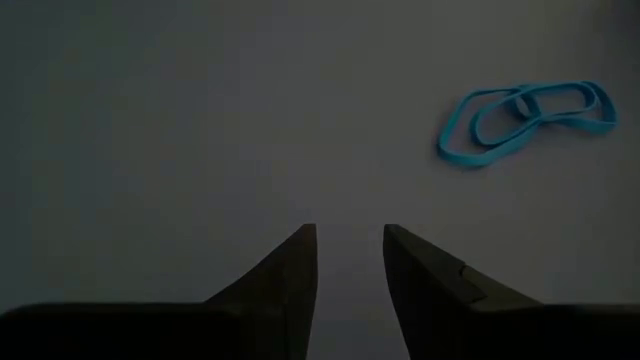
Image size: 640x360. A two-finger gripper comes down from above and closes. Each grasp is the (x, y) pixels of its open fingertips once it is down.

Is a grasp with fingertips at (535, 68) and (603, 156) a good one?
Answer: Yes

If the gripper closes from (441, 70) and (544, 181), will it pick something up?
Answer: Yes

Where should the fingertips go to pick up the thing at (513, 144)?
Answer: [[515, 79], [564, 137]]

